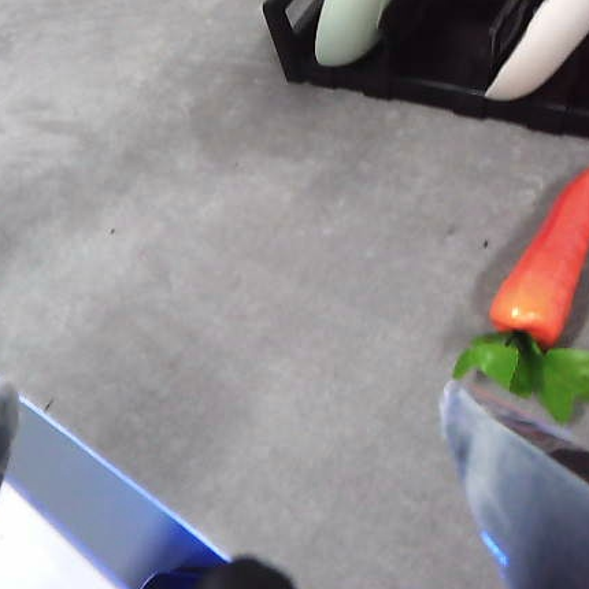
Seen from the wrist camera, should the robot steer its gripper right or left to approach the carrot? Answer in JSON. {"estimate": "right"}
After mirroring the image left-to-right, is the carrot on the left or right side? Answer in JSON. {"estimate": "left"}
